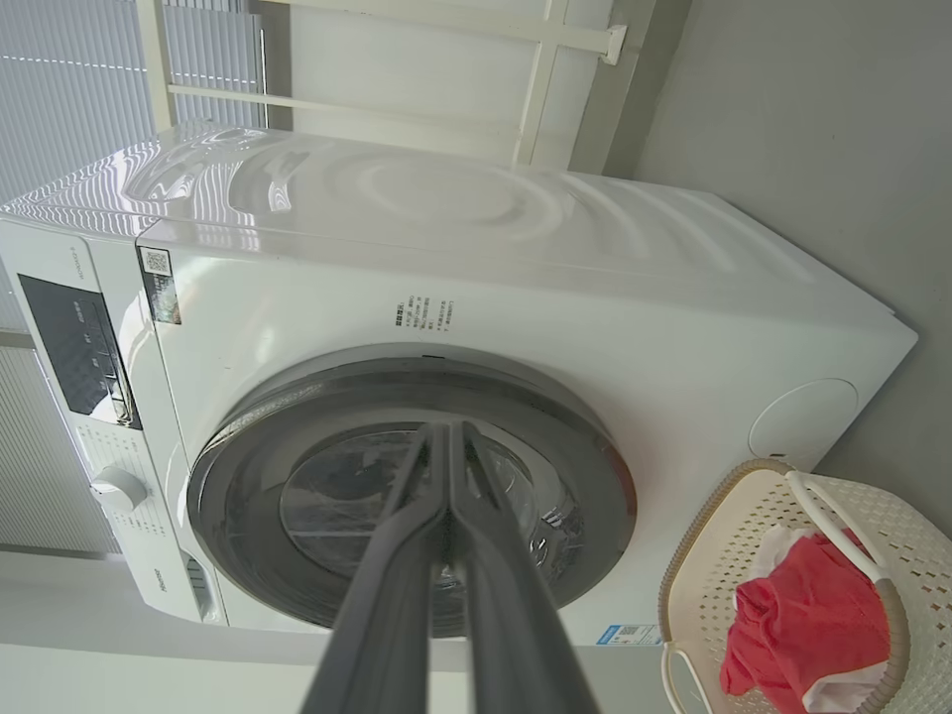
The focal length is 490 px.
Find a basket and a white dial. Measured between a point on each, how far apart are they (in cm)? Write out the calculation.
Basket: pixel (942, 603), depth: about 30.9 cm
White dial: pixel (118, 489), depth: about 53.7 cm
Difference in the image plane: about 69.2 cm
Depth difference = 53.7 - 30.9 = 22.8 cm
Distance = sqrt(difference in the image plane^2 + depth difference^2) = sqrt(69.2^2 + 22.8^2) = 72.9 cm
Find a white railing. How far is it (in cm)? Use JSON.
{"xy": [545, 31], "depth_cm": 105.4}
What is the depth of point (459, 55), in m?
1.115
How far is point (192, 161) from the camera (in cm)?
58.2
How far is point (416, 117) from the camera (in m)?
1.180
